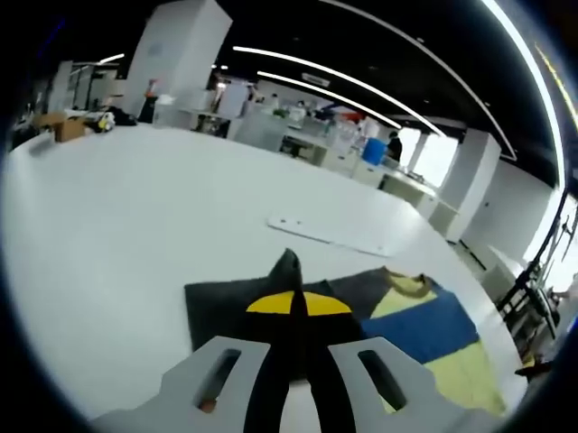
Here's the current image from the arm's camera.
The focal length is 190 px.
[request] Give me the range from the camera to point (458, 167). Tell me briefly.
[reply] In camera coordinates, point (458, 167) has a depth of 3.175 meters.
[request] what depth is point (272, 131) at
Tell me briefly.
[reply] The camera is separated from point (272, 131) by 1.603 meters.
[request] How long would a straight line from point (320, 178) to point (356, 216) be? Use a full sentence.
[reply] The vector from point (320, 178) to point (356, 216) has a length of 0.273 meters.
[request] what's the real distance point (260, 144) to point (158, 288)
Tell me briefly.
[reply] The distance from point (260, 144) to point (158, 288) is 1.607 meters.
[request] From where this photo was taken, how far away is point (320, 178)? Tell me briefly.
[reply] The camera is separated from point (320, 178) by 0.745 meters.
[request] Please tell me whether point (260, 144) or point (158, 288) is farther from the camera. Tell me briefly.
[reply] For point (260, 144) versus point (158, 288), the deeper object is point (260, 144).
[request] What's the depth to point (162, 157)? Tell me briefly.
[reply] Judging by eye, point (162, 157) is 0.448 meters from the camera.
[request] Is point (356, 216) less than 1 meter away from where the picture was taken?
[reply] yes
